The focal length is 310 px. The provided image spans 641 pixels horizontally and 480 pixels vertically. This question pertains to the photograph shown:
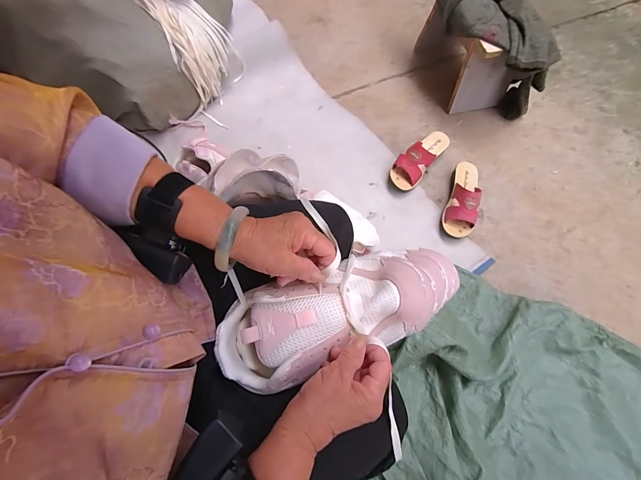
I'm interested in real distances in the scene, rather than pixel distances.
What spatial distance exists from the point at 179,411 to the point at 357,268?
23.1 cm

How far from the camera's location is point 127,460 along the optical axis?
0.685 feet

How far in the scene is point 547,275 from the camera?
0.786 m

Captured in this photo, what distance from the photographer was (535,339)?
70.7 centimetres

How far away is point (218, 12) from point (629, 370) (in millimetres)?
1477

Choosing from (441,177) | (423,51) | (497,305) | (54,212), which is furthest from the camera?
(423,51)

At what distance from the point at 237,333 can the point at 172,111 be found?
717mm

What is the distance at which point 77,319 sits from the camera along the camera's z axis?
0.185 m

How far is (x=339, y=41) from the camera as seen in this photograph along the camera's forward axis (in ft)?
3.453

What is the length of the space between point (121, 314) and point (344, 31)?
1.181 meters

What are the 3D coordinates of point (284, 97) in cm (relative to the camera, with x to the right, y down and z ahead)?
(-11.4, -45.4, 97.5)

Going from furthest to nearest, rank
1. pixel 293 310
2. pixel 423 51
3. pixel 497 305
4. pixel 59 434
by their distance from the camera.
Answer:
pixel 423 51, pixel 497 305, pixel 293 310, pixel 59 434

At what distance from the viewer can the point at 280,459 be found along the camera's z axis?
241 mm

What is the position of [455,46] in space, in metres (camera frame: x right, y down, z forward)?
(0.441, -0.631, 1.004)

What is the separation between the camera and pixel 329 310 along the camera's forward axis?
1.097ft

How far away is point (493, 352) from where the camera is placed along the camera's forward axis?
672 mm

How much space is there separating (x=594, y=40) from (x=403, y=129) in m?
0.819

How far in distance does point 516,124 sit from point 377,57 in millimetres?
493

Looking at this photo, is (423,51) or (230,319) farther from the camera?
(423,51)

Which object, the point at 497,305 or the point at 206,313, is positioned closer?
the point at 206,313

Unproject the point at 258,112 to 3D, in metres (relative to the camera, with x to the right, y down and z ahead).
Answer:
(-0.192, -0.396, 0.956)

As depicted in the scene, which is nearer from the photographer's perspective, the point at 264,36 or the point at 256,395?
the point at 256,395

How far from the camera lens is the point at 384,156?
891 mm
